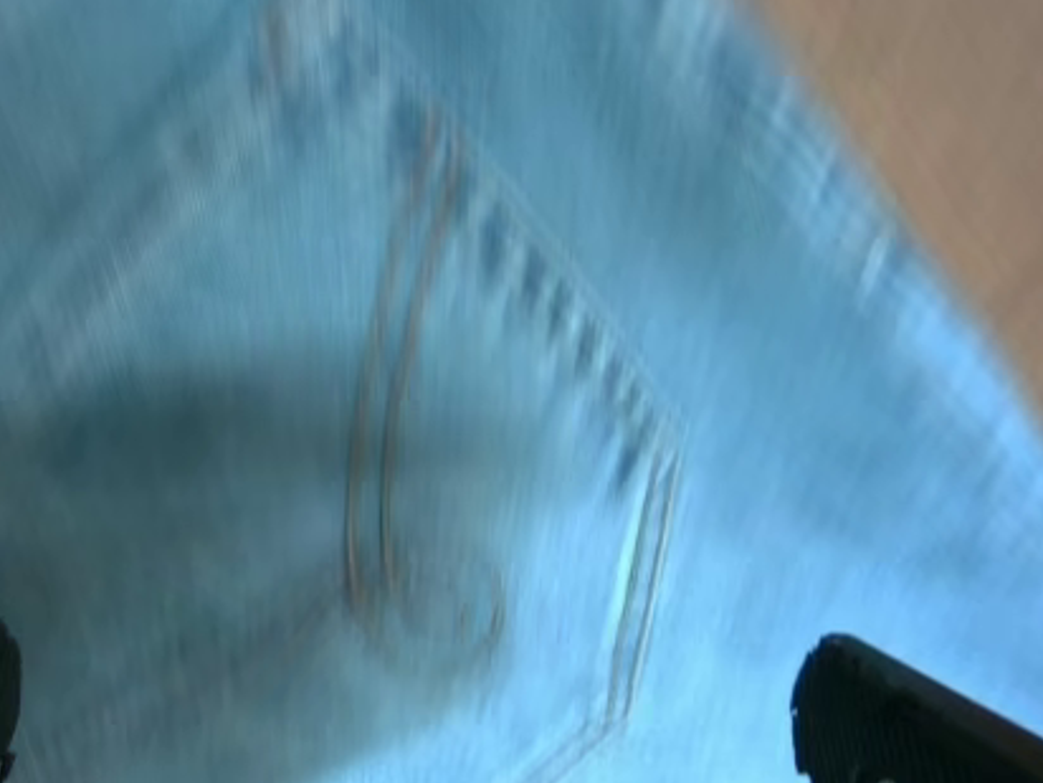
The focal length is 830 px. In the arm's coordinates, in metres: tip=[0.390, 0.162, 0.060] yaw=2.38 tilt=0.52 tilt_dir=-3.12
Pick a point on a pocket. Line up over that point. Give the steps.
Pocket: pixel (289, 475)
Spot straight below the gripper: (274, 517)
Offset right in the picture ~ 0.002 m
Offset up in the picture ~ 0.008 m
Picture right, in the arm's axes = (cos(yaw), sin(yaw)) = (cos(2.38), sin(2.38)) = (-0.724, 0.690)
Picture up, in the arm's axes = (-sin(yaw), cos(yaw)) = (-0.690, -0.724)
Move = offset right * picture right + offset up * picture up = 0.002 * (-0.724, 0.690) + 0.008 * (-0.690, -0.724) = (-0.007, -0.004) m
Target = tip + move = (0.390, 0.162) + (-0.007, -0.004) = (0.383, 0.158) m
Length of the move = sqrt((-0.007)**2 + (-0.004)**2) = 0.008 m
Lined up before the move (within 0.02 m)? 0.008 < 0.02, so yes
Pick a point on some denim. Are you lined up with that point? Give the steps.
Denim: pixel (277, 302)
Spot straight below the gripper: (274, 517)
Offset right in the picture ~ 0.000 m
Offset up in the picture ~ 0.040 m
Picture right, in the arm's axes = (cos(yaw), sin(yaw)) = (cos(2.38), sin(2.38)) = (-0.724, 0.690)
Picture up, in the arm's axes = (-sin(yaw), cos(yaw)) = (-0.690, -0.724)
Move = offset right * picture right + offset up * picture up = 0.000 * (-0.724, 0.690) + 0.040 * (-0.690, -0.724) = (-0.028, -0.029) m
Target = tip + move = (0.390, 0.162) + (-0.028, -0.029) = (0.362, 0.133) m
Length of the move = sqrt((-0.028)**2 + (-0.029)**2) = 0.040 m
Lined up (within 0.02 m)? 0.040 >= 0.02, so no
